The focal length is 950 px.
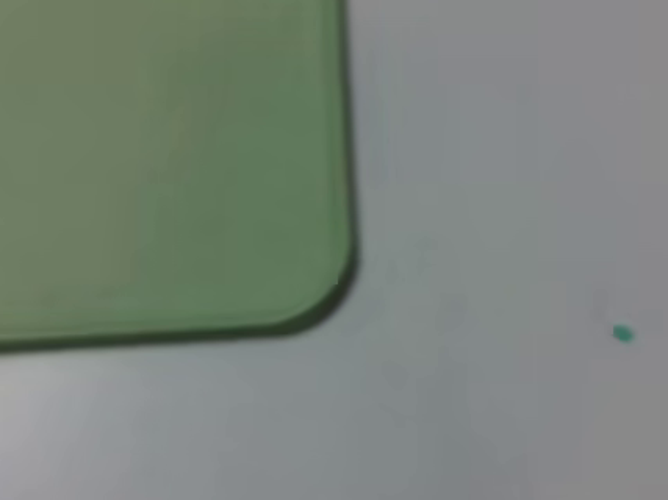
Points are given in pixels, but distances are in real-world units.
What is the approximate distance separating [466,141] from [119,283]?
149mm

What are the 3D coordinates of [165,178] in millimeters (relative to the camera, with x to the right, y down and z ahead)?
(-66, -28, 369)

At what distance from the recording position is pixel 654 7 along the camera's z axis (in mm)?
413

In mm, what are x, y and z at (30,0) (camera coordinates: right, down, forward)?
(-122, -100, 386)

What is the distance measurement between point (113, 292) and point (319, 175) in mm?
91

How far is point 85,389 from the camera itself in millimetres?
346

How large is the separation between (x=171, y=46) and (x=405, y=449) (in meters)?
0.185

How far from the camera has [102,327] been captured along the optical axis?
35.0 cm

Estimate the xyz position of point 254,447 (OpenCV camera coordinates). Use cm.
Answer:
(-2.9, 7.2, 34.6)

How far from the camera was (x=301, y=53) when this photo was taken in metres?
0.390

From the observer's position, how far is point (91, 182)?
0.367 meters

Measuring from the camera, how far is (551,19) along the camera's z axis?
407mm

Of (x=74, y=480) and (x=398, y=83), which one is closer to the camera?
(x=74, y=480)

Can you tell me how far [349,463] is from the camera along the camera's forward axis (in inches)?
13.69

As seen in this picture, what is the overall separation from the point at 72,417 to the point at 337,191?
0.427 ft

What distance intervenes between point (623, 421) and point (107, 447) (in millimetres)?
192

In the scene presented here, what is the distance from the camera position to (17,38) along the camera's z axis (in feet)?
1.250

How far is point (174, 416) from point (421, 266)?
0.110 meters

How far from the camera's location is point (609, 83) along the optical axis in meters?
0.401
